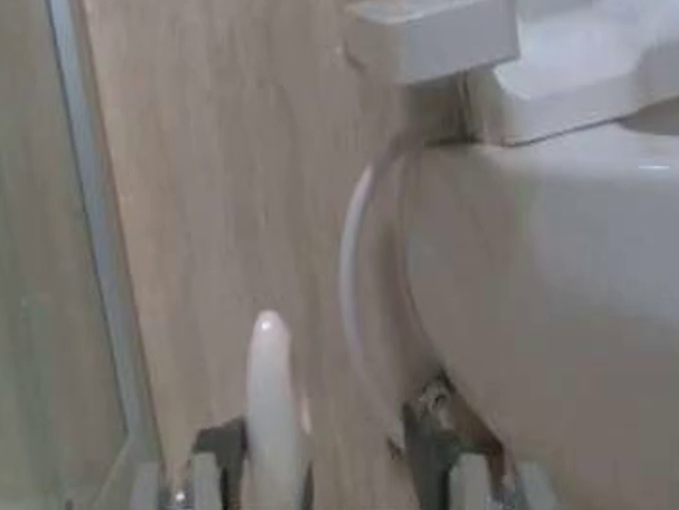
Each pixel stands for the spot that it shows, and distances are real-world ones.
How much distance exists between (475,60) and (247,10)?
0.53 metres

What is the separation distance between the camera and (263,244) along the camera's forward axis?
2.550 ft

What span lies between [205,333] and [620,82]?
1.749 feet

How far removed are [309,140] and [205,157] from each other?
13.0cm

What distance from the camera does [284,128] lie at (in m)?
0.77

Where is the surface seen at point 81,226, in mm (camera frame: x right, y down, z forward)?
(-313, -26, 739)

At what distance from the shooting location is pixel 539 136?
1.302 feet

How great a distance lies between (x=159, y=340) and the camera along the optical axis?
0.77 m

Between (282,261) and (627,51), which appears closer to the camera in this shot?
(627,51)

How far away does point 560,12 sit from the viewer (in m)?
0.45

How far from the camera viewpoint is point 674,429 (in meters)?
0.27

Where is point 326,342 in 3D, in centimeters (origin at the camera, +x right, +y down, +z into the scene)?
(-1.9, 8.3, 79.5)

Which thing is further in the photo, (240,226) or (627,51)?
(240,226)

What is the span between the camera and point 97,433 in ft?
2.36

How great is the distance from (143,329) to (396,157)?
1.276 feet

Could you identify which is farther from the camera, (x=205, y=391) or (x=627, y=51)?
(x=205, y=391)

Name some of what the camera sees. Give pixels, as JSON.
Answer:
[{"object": "thin white-handled toilet brush", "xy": [274, 402]}]

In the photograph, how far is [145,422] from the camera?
0.78 meters
